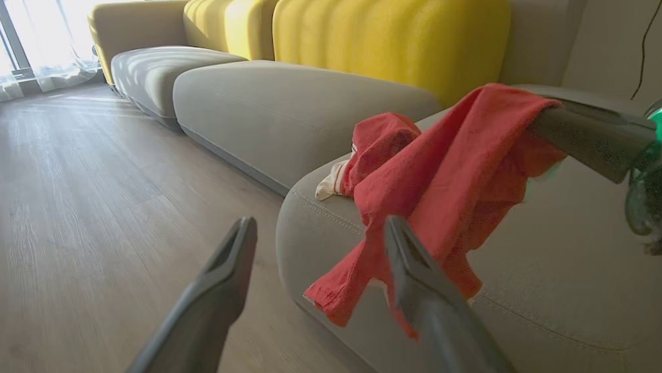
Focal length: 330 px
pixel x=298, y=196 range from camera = 23 in
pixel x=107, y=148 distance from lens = 66 in
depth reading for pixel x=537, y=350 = 14 in
